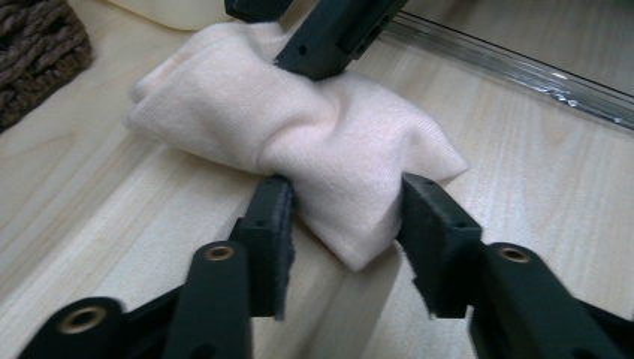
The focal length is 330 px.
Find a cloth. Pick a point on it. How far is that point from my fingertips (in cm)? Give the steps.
Where the fingertips would meet: at (344, 201), depth ≈ 11.4 cm
Cloth: at (329, 132), depth ≈ 9.6 cm
Forward = object depth - fingertip depth = 9.6 - 11.4 = -1.8 cm
Right of the fingertips ≈ -0.6 cm
Down from the fingertips ≈ -2.1 cm
Total distance = sqrt(forward^2 + right^2 + down^2) = sqrt((-1.8)^2 + (-0.6)^2 + (-2.1)^2) = 2.8 cm
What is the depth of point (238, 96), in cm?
9.0
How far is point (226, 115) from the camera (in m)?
0.091
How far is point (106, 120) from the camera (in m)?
0.125
